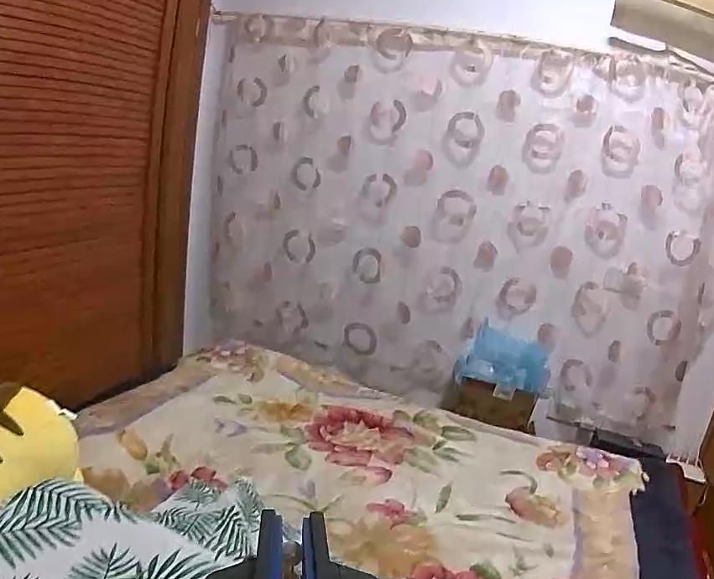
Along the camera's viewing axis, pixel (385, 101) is 2.06 meters out.
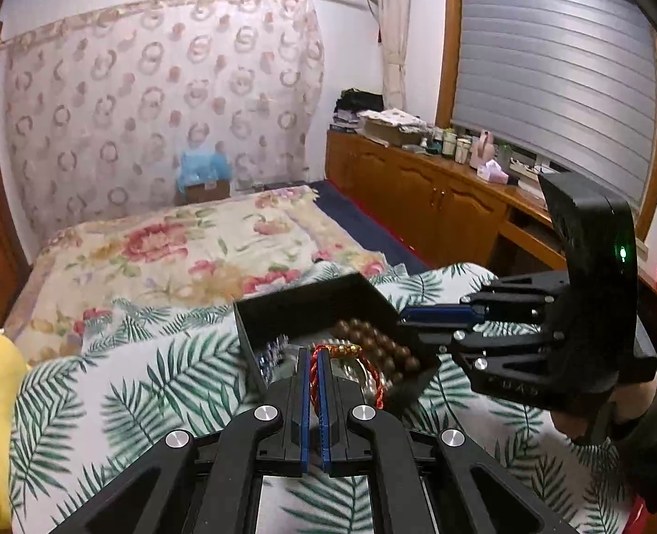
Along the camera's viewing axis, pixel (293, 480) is 0.16 meters out.
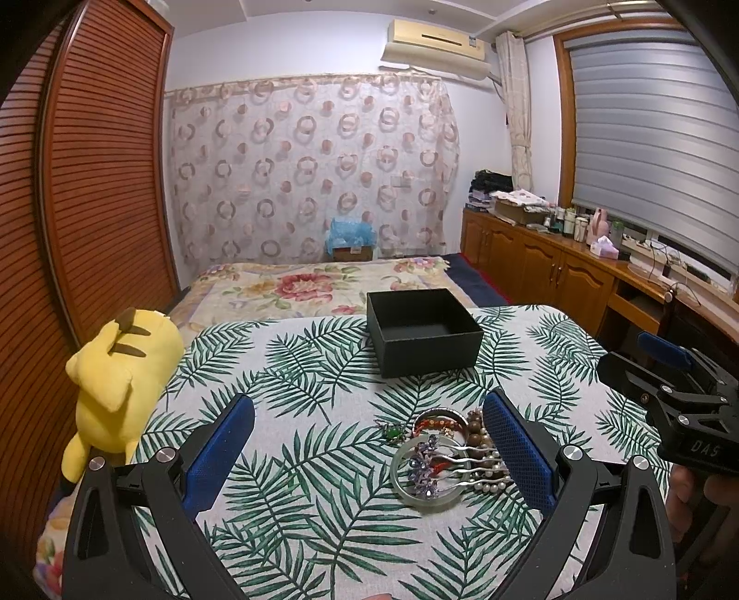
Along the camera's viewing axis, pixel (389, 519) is 0.19 meters out.
